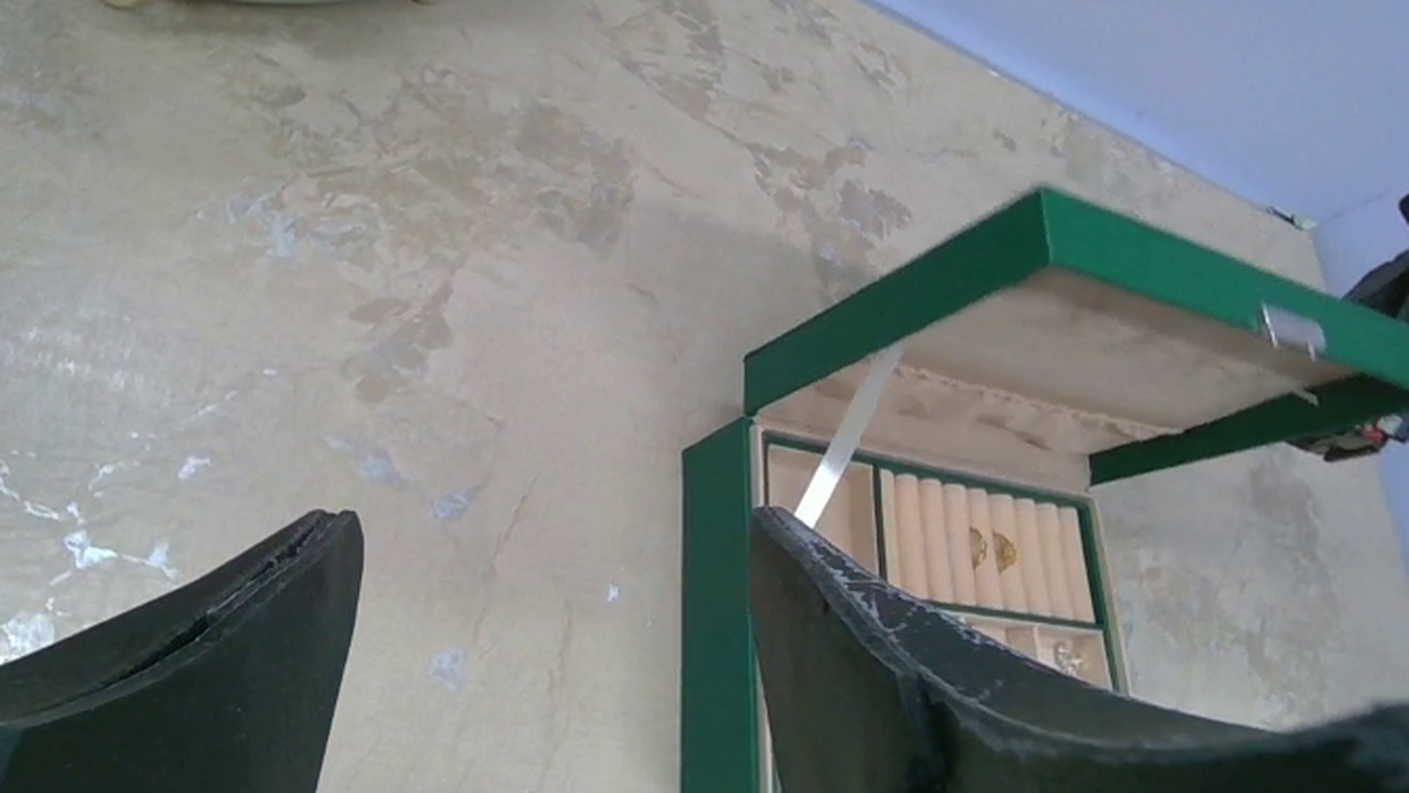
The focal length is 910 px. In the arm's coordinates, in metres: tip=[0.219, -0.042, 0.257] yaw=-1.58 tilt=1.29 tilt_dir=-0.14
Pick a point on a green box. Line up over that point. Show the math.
Green box: pixel (1113, 356)
Where the gripper would land: (318, 676)
Offset right in the image ≈ 0.272 m
Offset up in the image ≈ 0.119 m
Image right, in the arm's axes = (cos(yaw), sin(yaw)) = (cos(-1.58), sin(-1.58)) = (-0.009, -1.000)
Image up, in the arm's axes = (-sin(yaw), cos(yaw)) = (1.000, -0.009)
Move = offset right × image right + offset up × image up = 0.272 × (-0.009, -1.000) + 0.119 × (1.000, -0.009) = (0.117, -0.273) m
New position = tip + move = (0.219, -0.042) + (0.117, -0.273) = (0.336, -0.315) m
Distance to move = √(0.117² + (-0.273)²) = 0.297 m
Lined up before the move (within 0.02 m)? 0.297 ≥ 0.02, so no
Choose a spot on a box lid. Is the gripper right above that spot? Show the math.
Box lid: pixel (1065, 312)
Where the gripper would land: (318, 676)
Offset right in the image ≈ 0.212 m
Offset up in the image ≈ 0.113 m
Image right, in the arm's axes = (cos(yaw), sin(yaw)) = (cos(-1.58), sin(-1.58)) = (-0.009, -1.000)
Image up, in the arm's axes = (-sin(yaw), cos(yaw)) = (1.000, -0.009)
Move = offset right × image right + offset up × image up = 0.212 × (-0.009, -1.000) + 0.113 × (1.000, -0.009) = (0.111, -0.213) m
New position = tip + move = (0.219, -0.042) + (0.111, -0.213) = (0.330, -0.255) m
Distance to move = √(0.111² + (-0.213)²) = 0.240 m
Lined up (within 0.02 m)? 0.240 ≥ 0.02, so no
